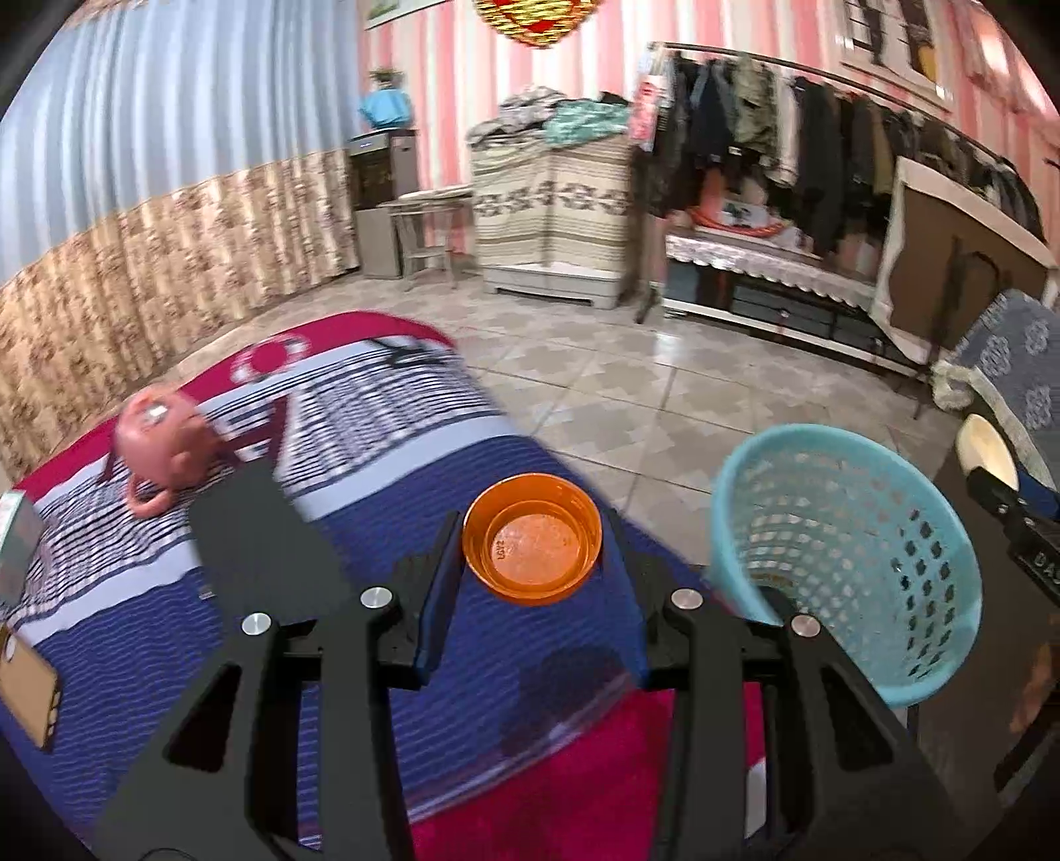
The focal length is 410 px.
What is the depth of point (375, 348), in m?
0.376
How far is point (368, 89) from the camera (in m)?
2.001
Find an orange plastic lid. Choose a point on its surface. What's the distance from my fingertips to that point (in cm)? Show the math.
Where the fingertips would meet: at (528, 528), depth ~ 13.1 cm
Orange plastic lid: at (531, 530), depth ~ 11.2 cm
Forward = object depth - fingertip depth = 11.2 - 13.1 = -1.9 cm
Right of the fingertips ~ 0.1 cm
Down from the fingertips ~ -0.4 cm
Straight-line distance = sqrt(forward**2 + right**2 + down**2) = sqrt((-1.9)**2 + 0.1**2 + (-0.4)**2) = 1.9 cm
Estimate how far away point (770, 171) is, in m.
1.246
